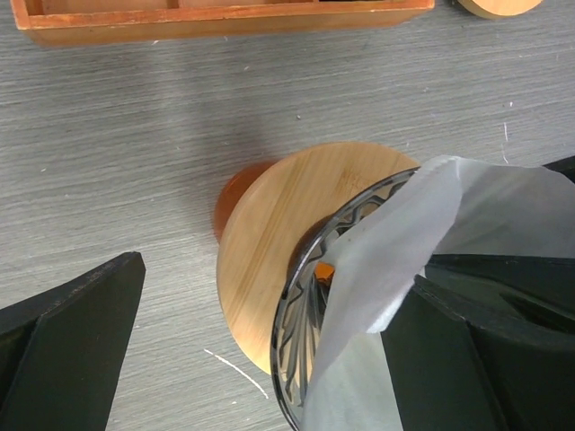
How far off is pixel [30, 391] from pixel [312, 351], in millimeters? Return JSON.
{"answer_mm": 77}
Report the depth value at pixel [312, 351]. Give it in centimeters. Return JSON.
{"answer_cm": 12}
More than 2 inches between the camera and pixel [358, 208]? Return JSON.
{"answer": true}
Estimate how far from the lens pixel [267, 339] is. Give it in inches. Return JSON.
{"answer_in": 7}
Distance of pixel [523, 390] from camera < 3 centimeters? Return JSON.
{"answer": false}
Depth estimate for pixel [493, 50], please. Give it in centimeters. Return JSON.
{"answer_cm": 35}
